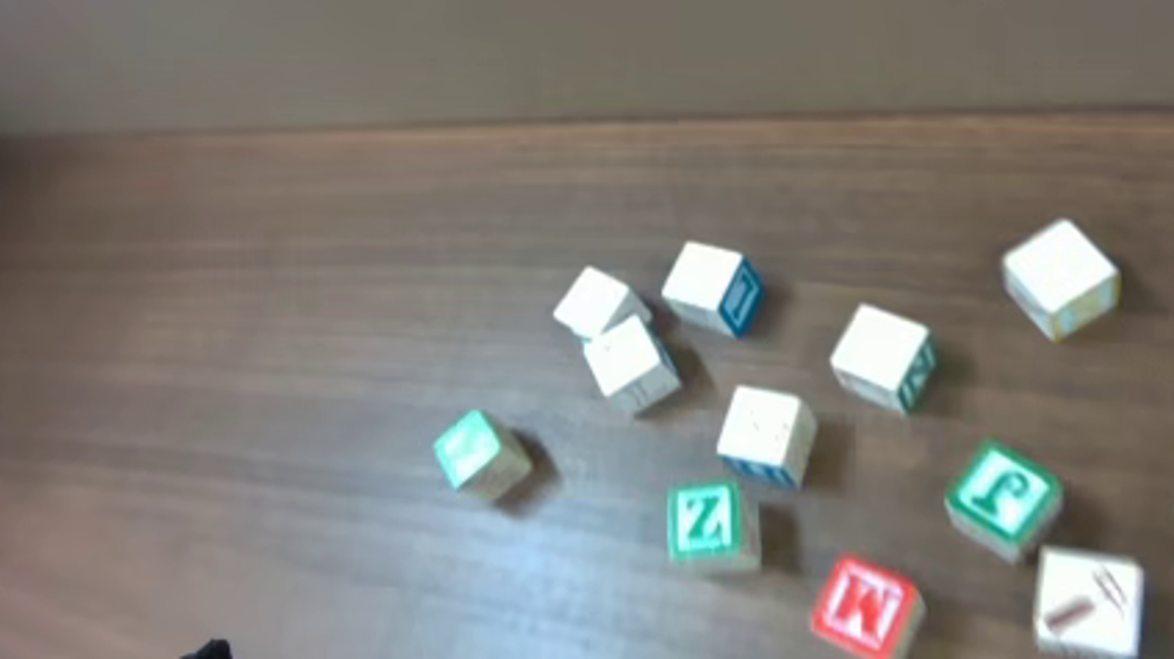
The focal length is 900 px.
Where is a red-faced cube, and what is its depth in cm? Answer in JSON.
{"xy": [873, 607], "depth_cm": 32.1}
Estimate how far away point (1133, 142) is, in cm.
38.6
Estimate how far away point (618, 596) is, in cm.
39.2
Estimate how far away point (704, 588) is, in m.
0.379
